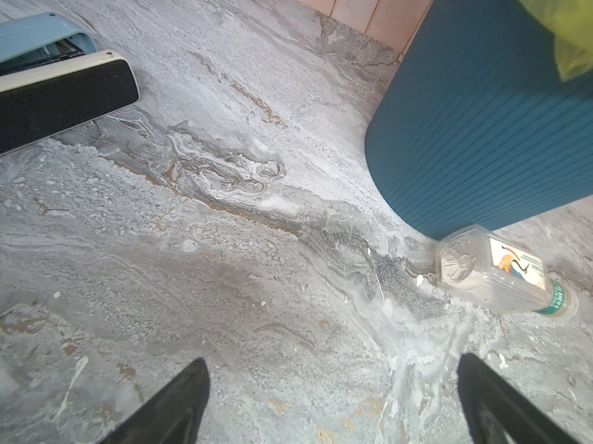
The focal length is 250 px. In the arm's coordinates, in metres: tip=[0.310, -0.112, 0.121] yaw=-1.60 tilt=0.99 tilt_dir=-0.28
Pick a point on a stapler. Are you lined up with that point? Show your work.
Stapler: at (53, 82)
Spot straight below the gripper: (277, 369)
Gap right in the picture ≈ -0.172 m
Gap up in the picture ≈ 0.161 m
Picture right, in the arm's axes = (cos(yaw), sin(yaw)) = (cos(-1.60), sin(-1.60)) = (-0.029, -1.000)
Picture up, in the arm's axes = (-sin(yaw), cos(yaw)) = (1.000, -0.029)
Move = gap right × picture right + gap up × picture up = -0.172 × (-0.029, -1.000) + 0.161 × (1.000, -0.029) = (0.166, 0.167) m
Goal = tip + move = (0.310, -0.112) + (0.166, 0.167) = (0.476, 0.055) m
Length of the move = √(0.166² + 0.167²) = 0.235 m
Lined up (within 0.02 m)? 0.235 ≥ 0.02, so no
